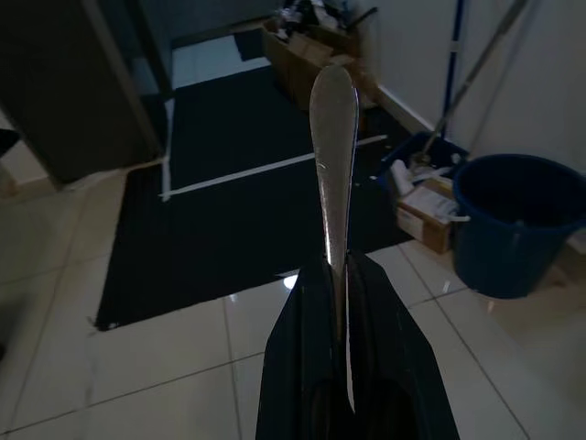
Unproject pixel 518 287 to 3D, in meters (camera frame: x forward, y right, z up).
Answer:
(0.888, 0.518, -0.167)

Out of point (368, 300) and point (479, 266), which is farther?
point (479, 266)

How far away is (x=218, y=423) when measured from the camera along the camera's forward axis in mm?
806

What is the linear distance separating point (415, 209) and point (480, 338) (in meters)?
0.355

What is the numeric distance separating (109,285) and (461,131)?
119.6 cm

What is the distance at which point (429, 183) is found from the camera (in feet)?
3.581

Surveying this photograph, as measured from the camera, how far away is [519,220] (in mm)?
985

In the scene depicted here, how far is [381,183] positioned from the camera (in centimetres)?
130.8

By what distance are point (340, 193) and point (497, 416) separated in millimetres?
842

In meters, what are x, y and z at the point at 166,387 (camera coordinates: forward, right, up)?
(0.880, -0.305, -0.399)

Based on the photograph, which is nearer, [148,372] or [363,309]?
[363,309]

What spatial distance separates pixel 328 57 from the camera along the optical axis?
1.386m

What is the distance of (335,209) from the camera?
0.107 meters

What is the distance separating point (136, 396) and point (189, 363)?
0.436 ft

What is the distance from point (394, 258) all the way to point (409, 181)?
0.888 feet

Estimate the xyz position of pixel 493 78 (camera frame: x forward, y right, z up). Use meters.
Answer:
(0.996, 0.517, 0.361)

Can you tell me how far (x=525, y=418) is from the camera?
2.424 ft

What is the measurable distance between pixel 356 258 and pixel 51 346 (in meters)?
1.193

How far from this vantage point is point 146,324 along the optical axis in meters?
1.017

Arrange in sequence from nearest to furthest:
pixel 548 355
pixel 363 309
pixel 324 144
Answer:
1. pixel 363 309
2. pixel 324 144
3. pixel 548 355

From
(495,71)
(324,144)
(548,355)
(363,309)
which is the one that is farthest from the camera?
(495,71)

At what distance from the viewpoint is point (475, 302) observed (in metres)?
0.924

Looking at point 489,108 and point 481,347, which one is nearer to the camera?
point 481,347
